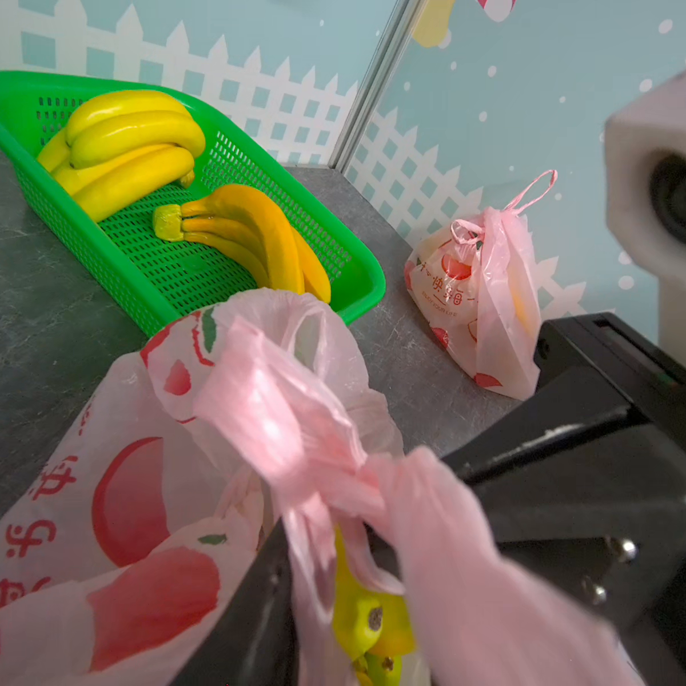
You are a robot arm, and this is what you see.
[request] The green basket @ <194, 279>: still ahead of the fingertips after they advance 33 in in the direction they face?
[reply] nope
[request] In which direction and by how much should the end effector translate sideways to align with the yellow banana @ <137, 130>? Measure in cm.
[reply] left: 22.8 cm
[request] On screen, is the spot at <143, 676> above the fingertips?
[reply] nope
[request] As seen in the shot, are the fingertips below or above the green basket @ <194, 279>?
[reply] below
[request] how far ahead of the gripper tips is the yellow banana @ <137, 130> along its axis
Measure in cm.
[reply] approx. 37.1 cm
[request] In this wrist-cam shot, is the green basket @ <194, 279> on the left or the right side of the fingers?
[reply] left
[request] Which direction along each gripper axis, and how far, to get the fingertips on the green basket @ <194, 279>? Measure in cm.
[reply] left: 18.9 cm; down: 5.8 cm; forward: 35.0 cm
